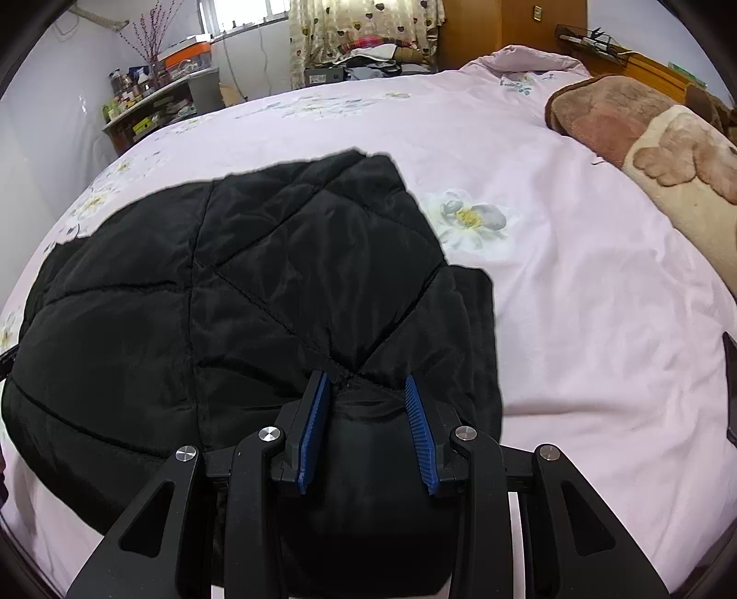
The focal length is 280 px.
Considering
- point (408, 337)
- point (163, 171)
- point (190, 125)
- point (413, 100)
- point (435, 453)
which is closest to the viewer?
point (435, 453)

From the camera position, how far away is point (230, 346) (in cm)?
12.1

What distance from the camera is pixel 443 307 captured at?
13.0 cm

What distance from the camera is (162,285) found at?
5.38 inches

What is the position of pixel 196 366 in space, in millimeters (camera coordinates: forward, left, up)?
(117, 81, -27)

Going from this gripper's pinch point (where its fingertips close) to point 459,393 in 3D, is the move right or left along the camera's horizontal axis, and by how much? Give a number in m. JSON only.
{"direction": "right", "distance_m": 0.039}

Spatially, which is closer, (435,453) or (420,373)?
(435,453)

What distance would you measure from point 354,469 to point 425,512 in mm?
30

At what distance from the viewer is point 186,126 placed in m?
0.711

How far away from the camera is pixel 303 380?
0.118m

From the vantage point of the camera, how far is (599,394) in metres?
0.132

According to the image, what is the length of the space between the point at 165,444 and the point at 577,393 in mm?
231

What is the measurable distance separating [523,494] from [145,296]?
20.2 centimetres

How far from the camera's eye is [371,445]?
0.097 meters

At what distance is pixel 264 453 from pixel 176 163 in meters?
0.630

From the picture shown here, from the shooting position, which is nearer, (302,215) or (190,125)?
(302,215)

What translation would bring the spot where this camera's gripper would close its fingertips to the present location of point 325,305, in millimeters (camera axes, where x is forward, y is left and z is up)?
(1, 20, 38)

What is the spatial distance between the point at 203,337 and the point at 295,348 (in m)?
0.048

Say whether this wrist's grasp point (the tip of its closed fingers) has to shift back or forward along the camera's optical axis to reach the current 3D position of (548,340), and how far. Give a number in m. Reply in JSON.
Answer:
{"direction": "forward", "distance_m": 0.031}

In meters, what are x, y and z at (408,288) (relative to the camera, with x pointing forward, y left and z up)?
(0.134, -0.020, 0.010)

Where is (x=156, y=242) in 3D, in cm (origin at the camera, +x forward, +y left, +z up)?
(14.6, 13.7, 4.4)

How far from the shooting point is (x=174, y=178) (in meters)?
0.394

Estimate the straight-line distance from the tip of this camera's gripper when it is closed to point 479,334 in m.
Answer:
0.059

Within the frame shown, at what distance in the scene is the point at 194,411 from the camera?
0.351ft

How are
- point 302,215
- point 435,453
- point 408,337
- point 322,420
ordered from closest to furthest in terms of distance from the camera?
point 435,453 < point 322,420 < point 408,337 < point 302,215

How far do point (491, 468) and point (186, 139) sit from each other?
2.905 ft

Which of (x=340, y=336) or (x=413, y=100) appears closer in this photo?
(x=340, y=336)
